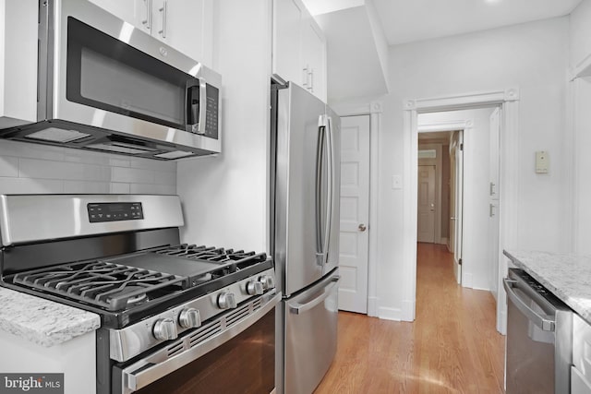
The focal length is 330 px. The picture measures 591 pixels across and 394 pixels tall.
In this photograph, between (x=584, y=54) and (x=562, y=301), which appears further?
(x=584, y=54)

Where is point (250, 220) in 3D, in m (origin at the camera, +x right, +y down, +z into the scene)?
(-0.21, 0.11, 1.56)

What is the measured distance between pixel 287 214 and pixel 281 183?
0.15 meters

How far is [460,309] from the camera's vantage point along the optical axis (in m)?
3.41

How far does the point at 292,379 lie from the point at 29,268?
1.19 m

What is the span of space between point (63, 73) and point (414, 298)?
3.13 m

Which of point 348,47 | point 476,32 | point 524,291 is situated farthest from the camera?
point 476,32

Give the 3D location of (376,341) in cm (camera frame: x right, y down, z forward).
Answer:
(64, 115, 267)

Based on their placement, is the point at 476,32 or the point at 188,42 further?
the point at 476,32

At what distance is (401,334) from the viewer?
281cm

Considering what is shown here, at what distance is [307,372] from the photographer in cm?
177

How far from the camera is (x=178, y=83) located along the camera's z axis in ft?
4.41

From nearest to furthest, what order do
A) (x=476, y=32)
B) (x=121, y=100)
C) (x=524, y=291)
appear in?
(x=121, y=100) < (x=524, y=291) < (x=476, y=32)

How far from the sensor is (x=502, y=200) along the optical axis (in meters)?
2.88

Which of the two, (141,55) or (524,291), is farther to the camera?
(524,291)

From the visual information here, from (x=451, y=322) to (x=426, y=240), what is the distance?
553 centimetres

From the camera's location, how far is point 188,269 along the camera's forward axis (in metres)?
1.19

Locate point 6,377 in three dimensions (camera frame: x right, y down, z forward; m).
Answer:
(-0.71, 0.44, 0.82)

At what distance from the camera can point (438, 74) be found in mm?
3064

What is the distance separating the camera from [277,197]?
62.0 inches

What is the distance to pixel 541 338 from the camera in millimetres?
1221

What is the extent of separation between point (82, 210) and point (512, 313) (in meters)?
1.96

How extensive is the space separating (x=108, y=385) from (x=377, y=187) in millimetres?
2781
